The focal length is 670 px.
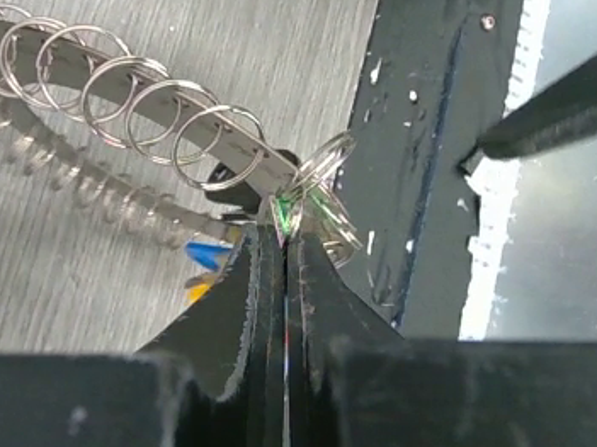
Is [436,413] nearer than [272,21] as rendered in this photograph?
Yes

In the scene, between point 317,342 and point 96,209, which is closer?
point 317,342

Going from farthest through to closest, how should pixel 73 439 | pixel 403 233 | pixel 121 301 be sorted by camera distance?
pixel 403 233 → pixel 121 301 → pixel 73 439

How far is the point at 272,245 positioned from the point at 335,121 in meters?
0.238

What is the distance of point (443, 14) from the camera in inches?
15.28

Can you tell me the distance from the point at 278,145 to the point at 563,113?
0.715 ft

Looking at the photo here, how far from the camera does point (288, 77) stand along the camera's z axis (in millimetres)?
341

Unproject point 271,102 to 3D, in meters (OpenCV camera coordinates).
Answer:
(-0.014, -0.062, 0.337)

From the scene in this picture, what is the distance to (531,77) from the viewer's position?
0.425m

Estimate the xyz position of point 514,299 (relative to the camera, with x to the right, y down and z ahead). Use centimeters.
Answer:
(13.5, 4.7, 42.3)

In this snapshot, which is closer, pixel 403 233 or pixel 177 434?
pixel 177 434

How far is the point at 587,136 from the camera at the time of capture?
5.21 inches

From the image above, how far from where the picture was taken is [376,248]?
0.372 metres

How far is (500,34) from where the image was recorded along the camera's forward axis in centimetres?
41.0

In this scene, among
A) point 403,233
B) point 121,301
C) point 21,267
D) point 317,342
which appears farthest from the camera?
point 403,233

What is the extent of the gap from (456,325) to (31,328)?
23.5 cm

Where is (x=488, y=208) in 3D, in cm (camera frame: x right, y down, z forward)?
(11.6, -1.0, 40.9)

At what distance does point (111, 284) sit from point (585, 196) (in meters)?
0.320

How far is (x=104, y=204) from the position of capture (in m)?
0.293

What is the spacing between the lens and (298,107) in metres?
0.345

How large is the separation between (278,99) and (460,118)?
4.78 inches

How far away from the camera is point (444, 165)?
1.283 feet

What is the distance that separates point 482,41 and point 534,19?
5.2 cm
